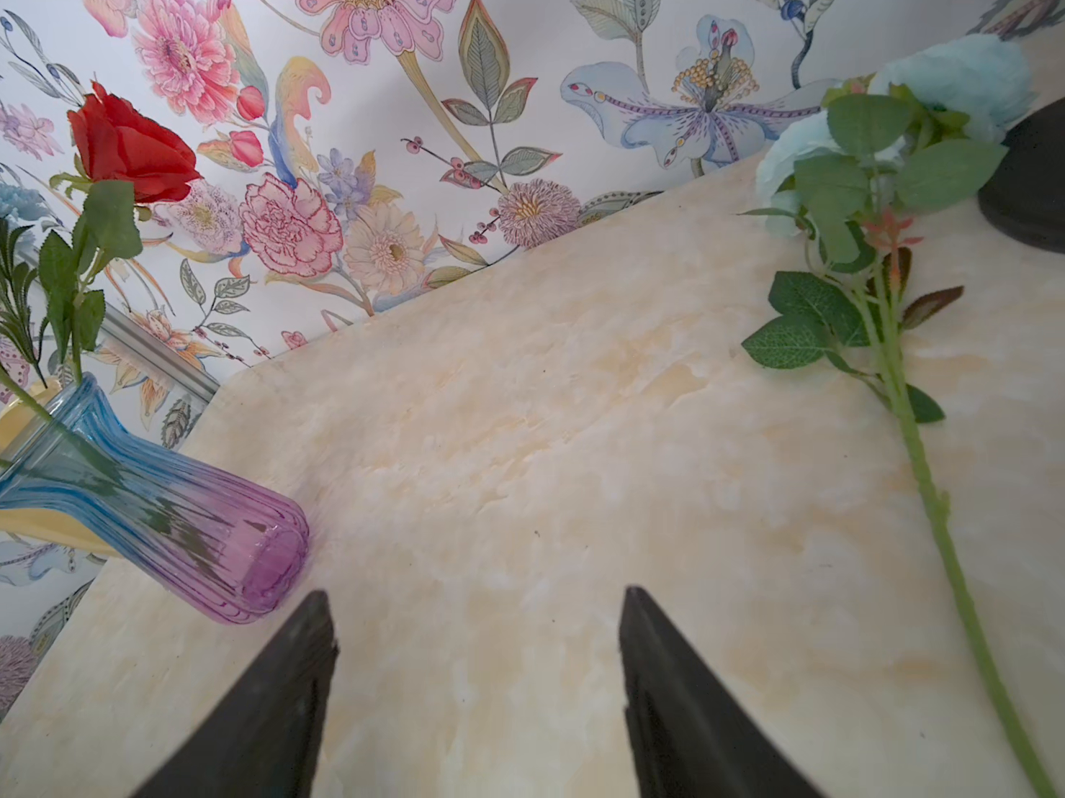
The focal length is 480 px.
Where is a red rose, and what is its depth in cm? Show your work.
Position in the image: (127, 148)
Endpoints: (110, 179), (151, 119)
Size in the image = sqrt((151 - 110)^2 + (179 - 119)^2) = 73 px
Actual size: about 4.0 cm
Distance from the camera = focal length * actual size / size in the image = 480 * 4.0 / 73 = 26.3 cm
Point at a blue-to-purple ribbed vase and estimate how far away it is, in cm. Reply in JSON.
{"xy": [204, 529], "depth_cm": 38.5}
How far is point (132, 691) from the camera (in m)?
0.477
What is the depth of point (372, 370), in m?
0.577
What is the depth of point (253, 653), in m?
0.404
